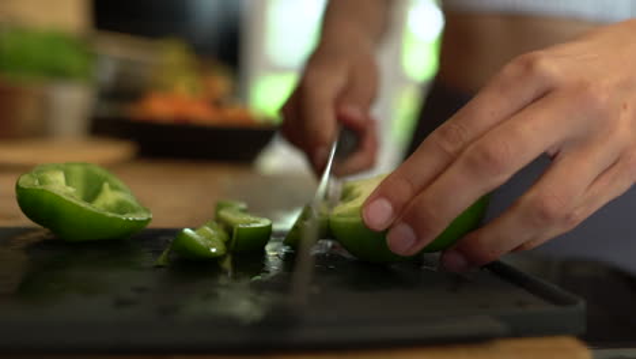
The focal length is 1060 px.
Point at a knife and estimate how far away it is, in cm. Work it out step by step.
Location: (314, 210)
Opposite edges: (292, 303), (345, 127)
Size in pixels = √((345 - 292)² + (303 - 127)²) = 184 px
True size ≈ 11.9 cm
Depth = focal length × true size / size in pixels = 1060 × 11.9 / 184 = 68.6 cm
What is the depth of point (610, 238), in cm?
87.7
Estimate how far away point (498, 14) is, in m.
0.902
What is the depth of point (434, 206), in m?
0.623
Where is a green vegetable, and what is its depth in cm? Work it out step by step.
Location: (377, 241)
Opposite edges: (329, 222), (474, 227)
Size in pixels = √((474 - 329)² + (227 - 222)²) = 145 px
True size ≈ 9.0 cm
Depth = focal length × true size / size in pixels = 1060 × 9.0 / 145 = 65.8 cm
